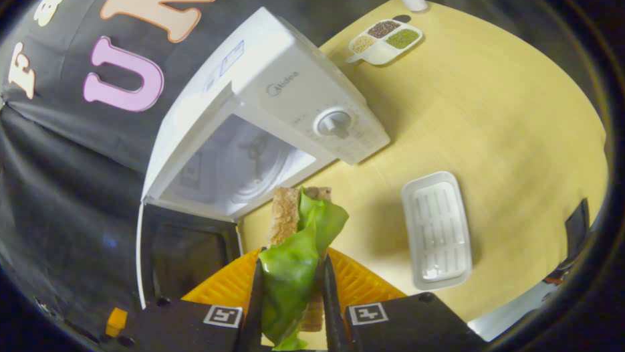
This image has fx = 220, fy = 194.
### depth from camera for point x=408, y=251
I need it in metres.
0.26 metres

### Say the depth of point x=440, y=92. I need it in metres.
0.29 metres

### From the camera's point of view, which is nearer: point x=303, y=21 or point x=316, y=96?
Point x=316, y=96

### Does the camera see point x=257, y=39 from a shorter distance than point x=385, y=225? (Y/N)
Y

